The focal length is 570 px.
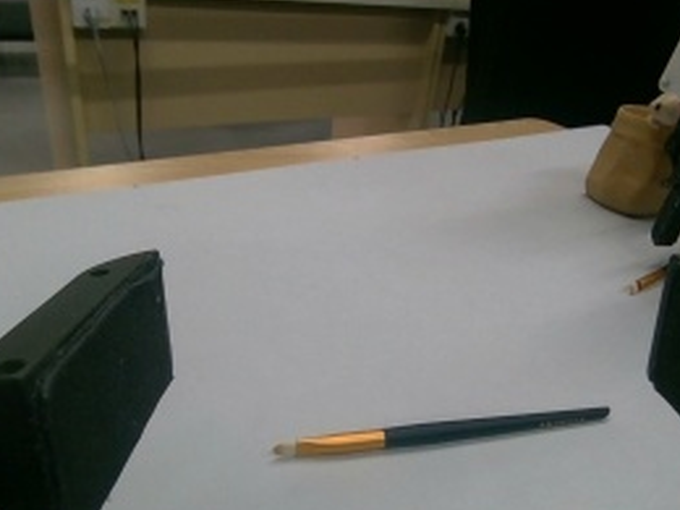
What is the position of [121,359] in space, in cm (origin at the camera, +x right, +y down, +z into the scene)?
(-3.2, 1.5, 8.2)

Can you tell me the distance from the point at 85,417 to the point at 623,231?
452 millimetres

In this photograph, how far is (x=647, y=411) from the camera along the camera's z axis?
261 millimetres

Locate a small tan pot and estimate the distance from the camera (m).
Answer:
(629, 163), 0.457 m

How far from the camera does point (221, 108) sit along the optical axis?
1.70m

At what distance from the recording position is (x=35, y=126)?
2.48 meters

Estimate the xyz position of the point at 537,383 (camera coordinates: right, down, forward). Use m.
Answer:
(0.097, 0.063, 0.273)

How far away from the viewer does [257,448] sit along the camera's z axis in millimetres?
222

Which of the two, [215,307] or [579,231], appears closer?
[215,307]

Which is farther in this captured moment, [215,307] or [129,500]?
[215,307]

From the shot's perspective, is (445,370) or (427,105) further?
(427,105)

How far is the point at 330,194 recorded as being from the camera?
44.9cm

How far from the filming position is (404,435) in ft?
0.75

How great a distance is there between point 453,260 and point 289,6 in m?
1.48

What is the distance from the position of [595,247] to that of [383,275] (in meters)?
0.17

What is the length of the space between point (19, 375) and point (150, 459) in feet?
0.55

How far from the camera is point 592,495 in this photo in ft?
0.71

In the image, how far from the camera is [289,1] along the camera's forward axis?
5.399 ft
